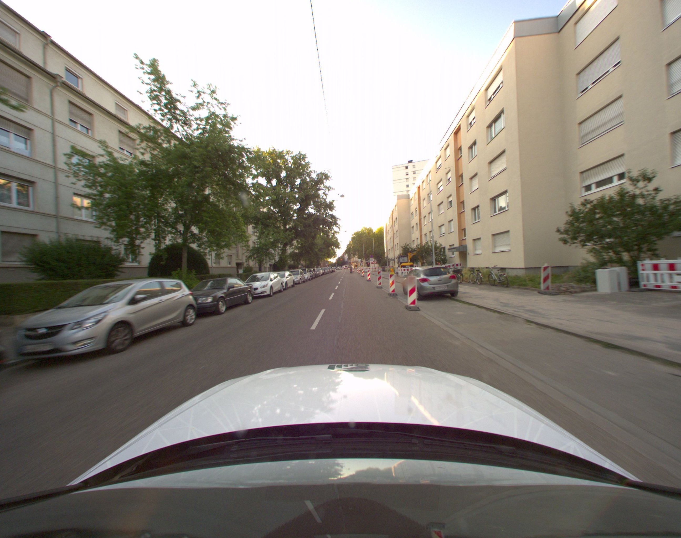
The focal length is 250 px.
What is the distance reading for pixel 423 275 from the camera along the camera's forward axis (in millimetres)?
11096

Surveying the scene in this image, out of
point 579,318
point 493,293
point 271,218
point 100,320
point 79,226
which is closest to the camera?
point 100,320

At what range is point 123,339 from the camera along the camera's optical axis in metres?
5.22

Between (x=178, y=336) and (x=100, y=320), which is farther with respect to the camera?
(x=178, y=336)

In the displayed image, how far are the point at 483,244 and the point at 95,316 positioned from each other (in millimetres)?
23211

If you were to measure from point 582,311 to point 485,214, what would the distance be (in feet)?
51.7

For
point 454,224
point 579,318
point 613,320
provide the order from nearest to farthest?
point 613,320, point 579,318, point 454,224

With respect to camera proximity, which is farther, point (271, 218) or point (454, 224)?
point (271, 218)

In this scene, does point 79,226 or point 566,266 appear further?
point 79,226

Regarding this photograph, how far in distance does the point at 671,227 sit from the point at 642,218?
1.62m

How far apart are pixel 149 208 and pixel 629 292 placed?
21.6 m

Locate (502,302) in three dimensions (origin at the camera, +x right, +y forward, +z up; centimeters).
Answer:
(542, 878, -120)

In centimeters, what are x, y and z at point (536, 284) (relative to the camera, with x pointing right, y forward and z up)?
(920, 1223, -80)

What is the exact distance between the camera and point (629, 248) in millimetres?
9493

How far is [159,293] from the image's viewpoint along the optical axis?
21.8ft

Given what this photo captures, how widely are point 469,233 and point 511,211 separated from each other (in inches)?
273

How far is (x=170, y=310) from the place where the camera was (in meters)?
6.68

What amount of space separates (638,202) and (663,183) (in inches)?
95.4

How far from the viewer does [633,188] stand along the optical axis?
1172cm

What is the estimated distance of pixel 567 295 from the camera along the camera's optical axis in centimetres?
972

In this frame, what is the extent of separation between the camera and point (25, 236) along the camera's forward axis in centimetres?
1429

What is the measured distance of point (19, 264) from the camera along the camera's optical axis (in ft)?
45.1

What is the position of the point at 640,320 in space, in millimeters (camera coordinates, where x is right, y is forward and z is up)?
(6455, 5562, -1138)
